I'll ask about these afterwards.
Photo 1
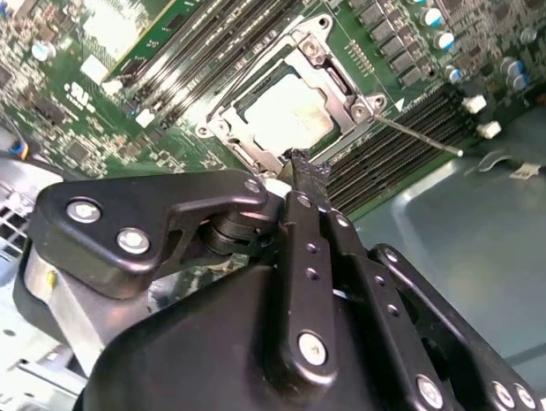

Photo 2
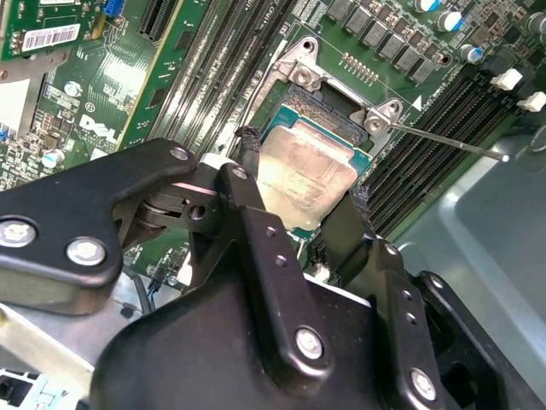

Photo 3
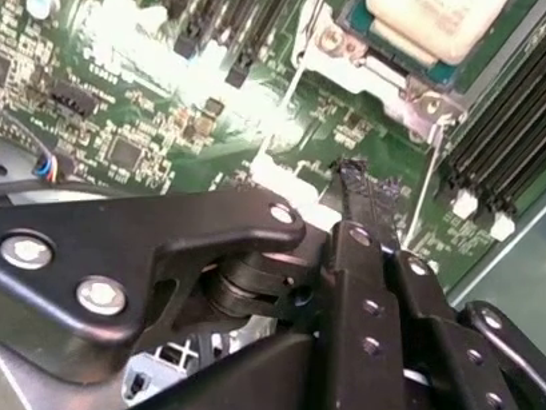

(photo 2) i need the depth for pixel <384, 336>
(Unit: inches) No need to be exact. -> 3
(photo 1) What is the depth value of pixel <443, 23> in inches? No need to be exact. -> 7
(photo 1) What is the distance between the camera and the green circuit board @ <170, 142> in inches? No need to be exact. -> 9
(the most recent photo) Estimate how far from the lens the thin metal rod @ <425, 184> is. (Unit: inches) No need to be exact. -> 9
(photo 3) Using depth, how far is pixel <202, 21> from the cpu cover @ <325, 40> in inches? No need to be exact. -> 2
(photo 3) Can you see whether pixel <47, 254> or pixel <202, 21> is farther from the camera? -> pixel <202, 21>
